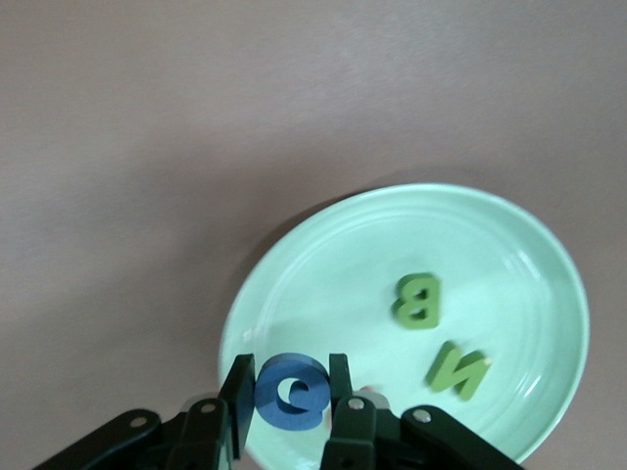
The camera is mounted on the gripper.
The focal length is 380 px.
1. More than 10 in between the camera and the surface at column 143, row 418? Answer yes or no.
no
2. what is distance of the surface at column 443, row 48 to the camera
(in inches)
~7.3 in
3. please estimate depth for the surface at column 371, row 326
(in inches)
~8.6 in
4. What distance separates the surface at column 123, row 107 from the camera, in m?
~0.182 m
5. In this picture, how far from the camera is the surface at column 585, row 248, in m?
~0.218 m
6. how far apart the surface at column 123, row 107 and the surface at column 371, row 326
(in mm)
~173 mm
